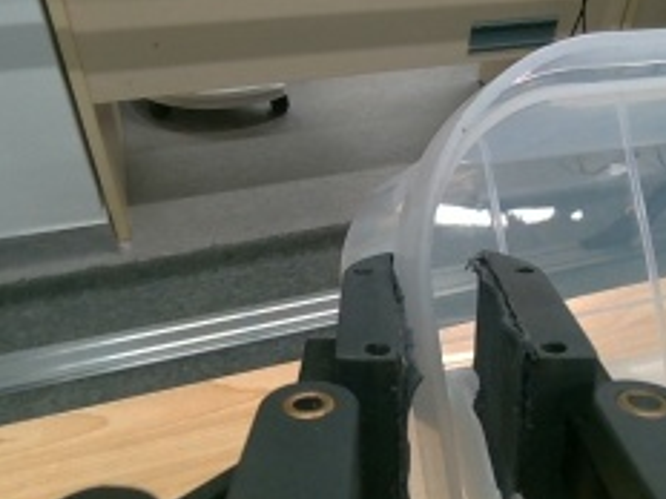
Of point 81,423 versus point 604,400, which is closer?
point 604,400

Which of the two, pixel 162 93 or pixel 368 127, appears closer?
pixel 162 93

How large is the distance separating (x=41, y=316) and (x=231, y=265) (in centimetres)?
37.4

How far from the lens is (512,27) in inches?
52.91

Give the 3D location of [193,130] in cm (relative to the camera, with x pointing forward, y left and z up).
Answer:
(177.6, 38.3, 33.0)

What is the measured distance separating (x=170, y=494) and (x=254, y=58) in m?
1.067

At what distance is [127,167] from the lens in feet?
5.342

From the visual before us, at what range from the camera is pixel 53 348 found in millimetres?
1151

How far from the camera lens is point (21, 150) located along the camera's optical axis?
1.204 meters

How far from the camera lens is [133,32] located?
1156mm

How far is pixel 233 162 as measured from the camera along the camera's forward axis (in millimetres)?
1657

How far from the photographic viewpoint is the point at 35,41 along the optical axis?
3.588ft

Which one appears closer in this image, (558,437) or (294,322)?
(558,437)

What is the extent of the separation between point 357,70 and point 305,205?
35.2 cm

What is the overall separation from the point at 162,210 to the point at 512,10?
901 mm

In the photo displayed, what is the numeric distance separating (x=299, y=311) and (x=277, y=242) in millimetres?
225

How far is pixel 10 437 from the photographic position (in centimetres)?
32.0

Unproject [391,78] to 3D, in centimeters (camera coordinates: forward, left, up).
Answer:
(204.2, -19.5, 55.5)

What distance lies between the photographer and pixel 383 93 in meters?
1.958

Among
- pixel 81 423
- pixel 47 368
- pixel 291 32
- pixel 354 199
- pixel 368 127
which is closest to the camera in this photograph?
pixel 81 423

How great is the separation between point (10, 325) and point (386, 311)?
1287 millimetres

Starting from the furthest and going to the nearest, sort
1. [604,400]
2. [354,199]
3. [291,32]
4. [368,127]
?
[368,127]
[354,199]
[291,32]
[604,400]

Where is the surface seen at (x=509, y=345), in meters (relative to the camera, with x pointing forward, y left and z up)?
(0.083, -0.024, -0.013)
